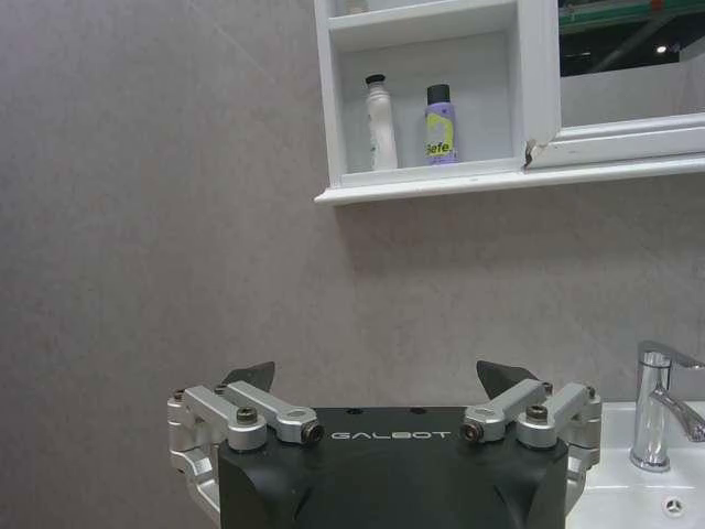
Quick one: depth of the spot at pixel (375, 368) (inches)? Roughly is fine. 31 in
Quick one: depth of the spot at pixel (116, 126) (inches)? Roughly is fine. 31 in
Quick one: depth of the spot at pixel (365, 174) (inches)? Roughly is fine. 25 in
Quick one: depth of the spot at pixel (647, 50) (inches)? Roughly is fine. 24 in
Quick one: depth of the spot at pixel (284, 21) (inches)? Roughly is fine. 28 in
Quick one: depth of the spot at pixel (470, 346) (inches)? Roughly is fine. 29 in
